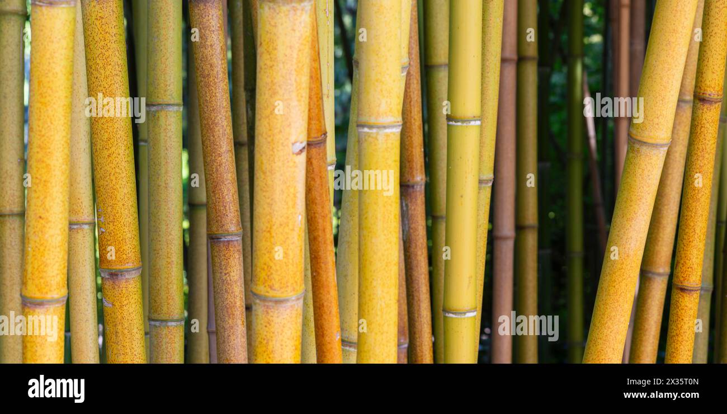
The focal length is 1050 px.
Operator: width of the thin bamboo cane @ (320,220)? Report lengths in cm.
Robot: Approximately 4cm
Operator: Depth reading at the thin bamboo cane @ (320,220)? Report lengths in cm.
Robot: Approximately 181cm
